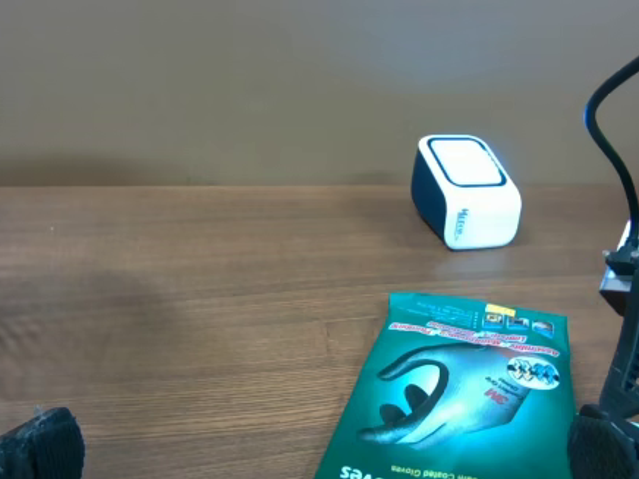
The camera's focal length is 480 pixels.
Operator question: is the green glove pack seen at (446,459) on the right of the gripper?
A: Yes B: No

A

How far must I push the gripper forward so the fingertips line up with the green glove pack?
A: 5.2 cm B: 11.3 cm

B

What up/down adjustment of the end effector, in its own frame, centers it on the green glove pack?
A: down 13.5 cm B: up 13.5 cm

A

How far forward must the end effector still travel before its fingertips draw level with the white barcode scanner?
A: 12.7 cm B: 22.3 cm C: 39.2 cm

C

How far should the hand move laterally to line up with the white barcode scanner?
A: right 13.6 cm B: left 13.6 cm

A

